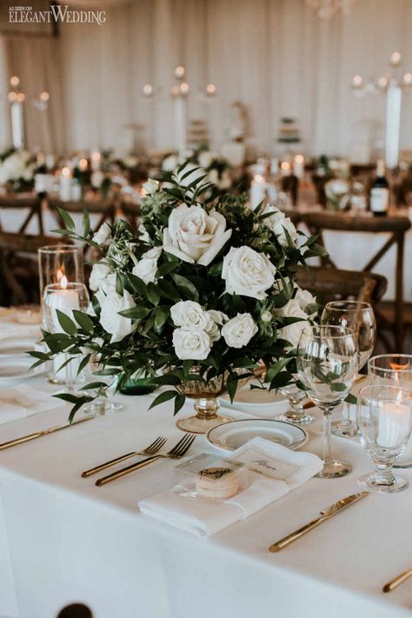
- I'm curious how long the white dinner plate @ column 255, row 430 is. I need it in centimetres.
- approximately 14 centimetres
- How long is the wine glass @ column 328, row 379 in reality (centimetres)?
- approximately 20 centimetres
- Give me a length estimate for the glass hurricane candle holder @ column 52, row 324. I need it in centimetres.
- approximately 18 centimetres
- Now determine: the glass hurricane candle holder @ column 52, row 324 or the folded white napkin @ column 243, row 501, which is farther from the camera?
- the glass hurricane candle holder
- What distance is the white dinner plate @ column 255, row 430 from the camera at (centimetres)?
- approximately 175 centimetres
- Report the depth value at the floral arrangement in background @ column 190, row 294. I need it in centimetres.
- approximately 165 centimetres
